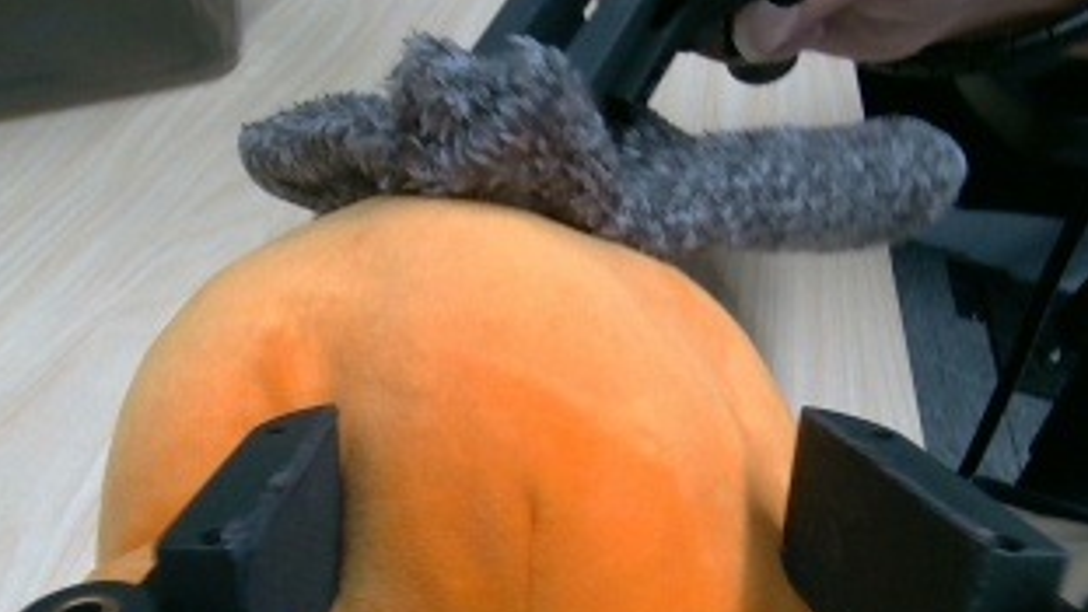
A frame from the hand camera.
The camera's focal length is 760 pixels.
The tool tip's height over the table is 3 inches.
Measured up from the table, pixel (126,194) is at 0 inches.
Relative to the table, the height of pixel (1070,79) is 2 inches.
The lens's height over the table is 7 inches.
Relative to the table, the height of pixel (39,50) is 1 inch.
